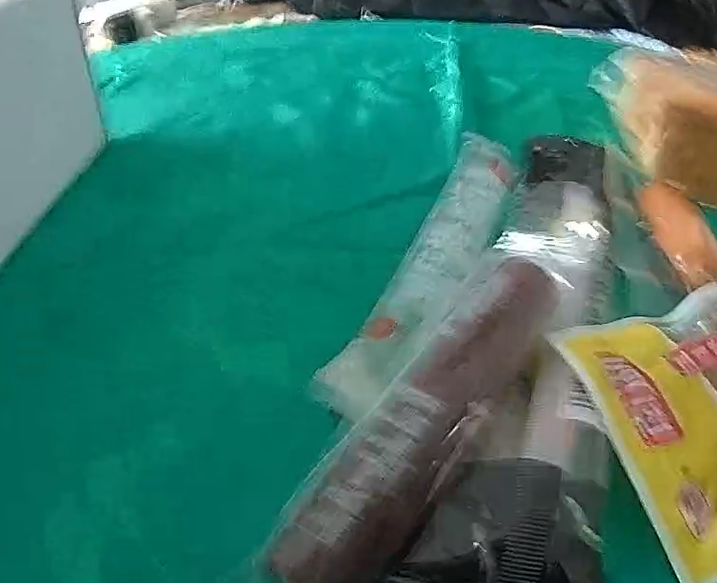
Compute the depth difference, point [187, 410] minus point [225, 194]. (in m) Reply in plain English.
My estimate is -0.086 m.
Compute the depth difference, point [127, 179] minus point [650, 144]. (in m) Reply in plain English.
My estimate is 0.040 m.
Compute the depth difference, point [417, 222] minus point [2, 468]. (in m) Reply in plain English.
My estimate is 0.073 m.
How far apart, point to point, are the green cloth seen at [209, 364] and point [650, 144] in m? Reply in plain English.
~0.186 m
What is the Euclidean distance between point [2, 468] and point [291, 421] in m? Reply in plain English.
Roughly 0.083 m in a straight line.
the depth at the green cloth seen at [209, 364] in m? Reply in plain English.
Roughly 0.158 m.
